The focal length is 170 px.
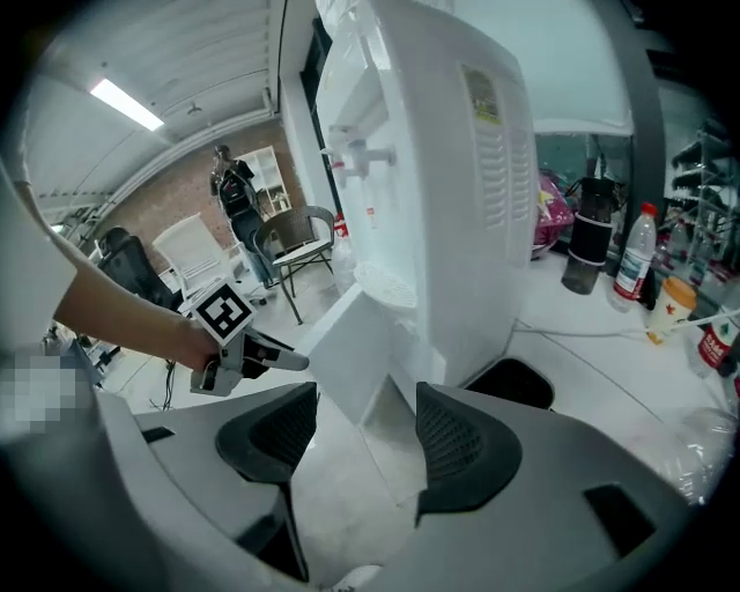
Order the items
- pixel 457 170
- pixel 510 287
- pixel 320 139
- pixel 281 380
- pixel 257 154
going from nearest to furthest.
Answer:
1. pixel 457 170
2. pixel 510 287
3. pixel 281 380
4. pixel 320 139
5. pixel 257 154

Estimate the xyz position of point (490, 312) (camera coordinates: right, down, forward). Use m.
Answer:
(0.229, 0.032, 0.292)

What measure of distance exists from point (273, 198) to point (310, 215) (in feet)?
6.667

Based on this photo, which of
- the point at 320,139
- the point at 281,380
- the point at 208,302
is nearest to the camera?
the point at 208,302

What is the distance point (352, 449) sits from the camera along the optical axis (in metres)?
0.438

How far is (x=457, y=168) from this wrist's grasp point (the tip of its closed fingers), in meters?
0.218

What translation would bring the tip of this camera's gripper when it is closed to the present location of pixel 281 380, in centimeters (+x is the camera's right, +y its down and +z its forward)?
(-39.0, 32.9, 58.8)

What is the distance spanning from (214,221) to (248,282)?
1.488 metres

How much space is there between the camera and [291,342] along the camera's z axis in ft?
3.090

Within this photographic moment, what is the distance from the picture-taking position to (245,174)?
1.251 metres

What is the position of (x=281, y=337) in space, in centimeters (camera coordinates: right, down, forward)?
(-55.1, 25.6, 101.0)

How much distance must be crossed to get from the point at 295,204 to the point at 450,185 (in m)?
3.392

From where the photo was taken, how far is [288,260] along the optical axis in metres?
0.906

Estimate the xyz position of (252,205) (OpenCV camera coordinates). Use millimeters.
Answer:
(-1071, -832, 1318)

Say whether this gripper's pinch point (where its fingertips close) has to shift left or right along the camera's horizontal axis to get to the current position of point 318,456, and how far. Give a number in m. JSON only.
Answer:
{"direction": "left", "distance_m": 0.156}

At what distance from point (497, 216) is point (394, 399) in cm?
58.6

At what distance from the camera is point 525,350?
382 millimetres

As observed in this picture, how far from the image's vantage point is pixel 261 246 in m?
1.030

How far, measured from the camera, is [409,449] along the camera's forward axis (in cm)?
40.3

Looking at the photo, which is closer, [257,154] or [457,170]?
[457,170]

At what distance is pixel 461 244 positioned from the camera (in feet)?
0.641

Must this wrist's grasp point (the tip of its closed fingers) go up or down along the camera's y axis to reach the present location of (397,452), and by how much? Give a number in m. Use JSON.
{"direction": "down", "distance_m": 0.398}

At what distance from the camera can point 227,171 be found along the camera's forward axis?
106.4 cm

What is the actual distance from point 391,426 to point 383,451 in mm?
82

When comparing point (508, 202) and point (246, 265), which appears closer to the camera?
point (508, 202)

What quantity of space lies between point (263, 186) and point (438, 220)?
10.892 ft

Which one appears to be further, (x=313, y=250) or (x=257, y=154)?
(x=257, y=154)
